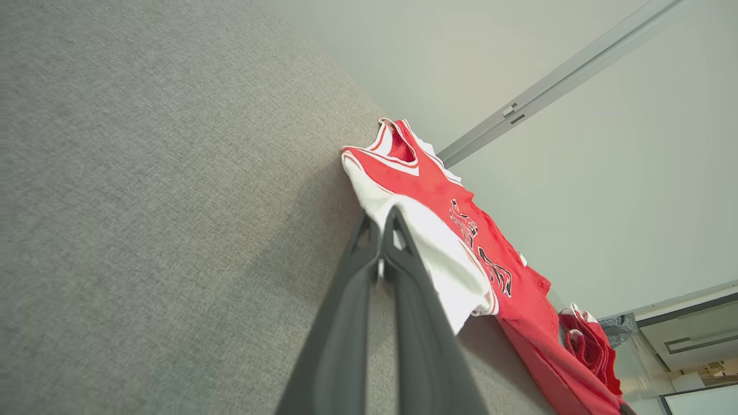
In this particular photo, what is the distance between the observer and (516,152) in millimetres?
739

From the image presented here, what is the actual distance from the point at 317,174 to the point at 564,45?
2.079 feet

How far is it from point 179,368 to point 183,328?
0.056ft

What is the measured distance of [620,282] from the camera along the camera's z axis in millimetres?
943

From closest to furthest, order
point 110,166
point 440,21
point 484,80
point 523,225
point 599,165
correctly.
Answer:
point 110,166 → point 440,21 → point 484,80 → point 599,165 → point 523,225

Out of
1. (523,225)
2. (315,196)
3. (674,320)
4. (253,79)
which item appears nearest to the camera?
(315,196)

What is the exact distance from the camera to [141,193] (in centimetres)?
14.3

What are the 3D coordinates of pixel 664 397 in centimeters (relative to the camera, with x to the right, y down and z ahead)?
(283.3, 191.1, 247.1)

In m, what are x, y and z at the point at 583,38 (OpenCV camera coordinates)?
(0.438, -0.326, 0.555)

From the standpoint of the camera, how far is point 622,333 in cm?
133.5

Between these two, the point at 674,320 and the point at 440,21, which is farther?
the point at 674,320

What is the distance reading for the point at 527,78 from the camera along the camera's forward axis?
2.033 feet

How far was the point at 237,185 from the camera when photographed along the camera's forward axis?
0.180 meters

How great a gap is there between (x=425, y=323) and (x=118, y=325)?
0.443ft

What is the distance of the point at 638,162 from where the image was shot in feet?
2.261

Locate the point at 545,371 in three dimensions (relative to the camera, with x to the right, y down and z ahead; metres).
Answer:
(0.181, 0.178, 0.281)

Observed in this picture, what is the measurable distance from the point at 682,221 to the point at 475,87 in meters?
0.734

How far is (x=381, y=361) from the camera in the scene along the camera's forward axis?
0.632ft

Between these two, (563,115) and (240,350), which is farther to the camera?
(563,115)

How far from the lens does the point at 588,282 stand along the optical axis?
974 millimetres

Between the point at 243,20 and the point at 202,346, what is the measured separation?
29.3 centimetres

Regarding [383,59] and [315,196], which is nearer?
[315,196]

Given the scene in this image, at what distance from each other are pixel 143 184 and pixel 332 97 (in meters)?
0.217
